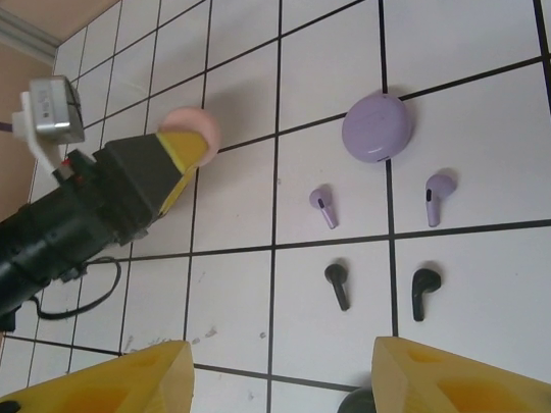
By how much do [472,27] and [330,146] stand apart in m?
0.126

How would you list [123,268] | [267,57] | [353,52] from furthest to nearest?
[123,268], [267,57], [353,52]

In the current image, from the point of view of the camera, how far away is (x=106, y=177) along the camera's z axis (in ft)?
0.888

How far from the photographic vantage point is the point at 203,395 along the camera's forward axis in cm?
33.9

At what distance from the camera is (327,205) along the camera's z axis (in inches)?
11.78

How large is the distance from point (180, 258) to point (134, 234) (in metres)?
0.117

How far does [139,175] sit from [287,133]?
0.444 ft

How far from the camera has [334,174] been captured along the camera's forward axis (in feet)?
1.019

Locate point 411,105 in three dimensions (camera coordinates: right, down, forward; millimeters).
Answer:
(96, -71, 284)

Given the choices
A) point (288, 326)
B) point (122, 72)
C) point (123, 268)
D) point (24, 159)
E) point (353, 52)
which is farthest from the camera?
point (24, 159)

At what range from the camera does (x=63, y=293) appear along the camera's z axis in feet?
1.697

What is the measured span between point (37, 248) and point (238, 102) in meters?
0.222

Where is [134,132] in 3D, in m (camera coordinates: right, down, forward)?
(-0.176, -0.093, 0.501)

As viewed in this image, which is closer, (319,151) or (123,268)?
(319,151)

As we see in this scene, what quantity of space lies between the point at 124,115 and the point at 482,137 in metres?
0.431

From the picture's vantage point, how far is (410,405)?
0.068 m

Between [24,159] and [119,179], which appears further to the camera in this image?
[24,159]

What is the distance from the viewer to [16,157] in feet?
2.296

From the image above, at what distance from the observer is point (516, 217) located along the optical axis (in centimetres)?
23.0

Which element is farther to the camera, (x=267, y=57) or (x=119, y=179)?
(x=267, y=57)

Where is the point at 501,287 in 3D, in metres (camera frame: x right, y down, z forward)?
(0.128, 0.046, 0.226)

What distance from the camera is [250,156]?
37.0 cm

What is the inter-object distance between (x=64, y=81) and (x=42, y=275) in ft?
0.455
